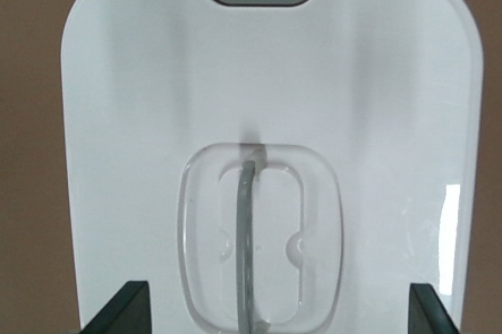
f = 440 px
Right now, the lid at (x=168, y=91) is 13.5 centimetres from the gripper tips.
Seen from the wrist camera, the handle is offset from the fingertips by 2.4 centimetres to the left.
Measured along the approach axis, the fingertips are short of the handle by 9.1 centimetres.
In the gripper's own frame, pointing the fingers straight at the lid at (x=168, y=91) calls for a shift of 6.6 centimetres to the left and 8.2 centimetres up.
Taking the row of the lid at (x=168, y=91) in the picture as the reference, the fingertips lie below it.
